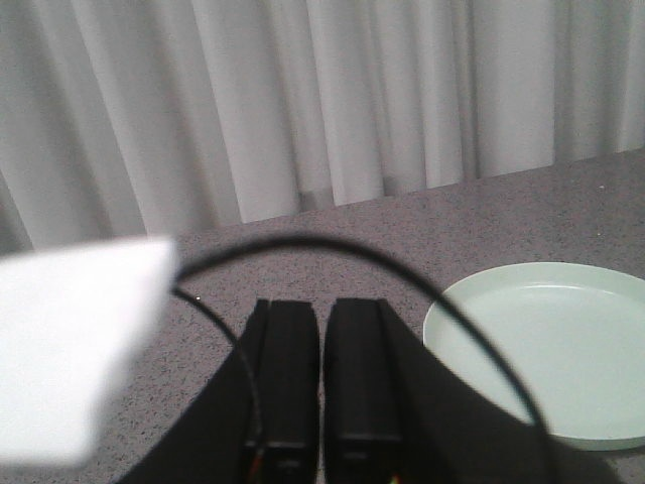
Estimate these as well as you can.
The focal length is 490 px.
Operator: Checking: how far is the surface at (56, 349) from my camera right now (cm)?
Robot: About 10 cm
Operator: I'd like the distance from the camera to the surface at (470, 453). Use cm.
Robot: About 6 cm
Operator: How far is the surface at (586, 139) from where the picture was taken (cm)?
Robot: About 70 cm
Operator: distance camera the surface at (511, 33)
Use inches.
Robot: About 24 in
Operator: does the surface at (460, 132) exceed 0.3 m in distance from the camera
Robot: Yes
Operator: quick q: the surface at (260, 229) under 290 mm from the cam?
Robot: No
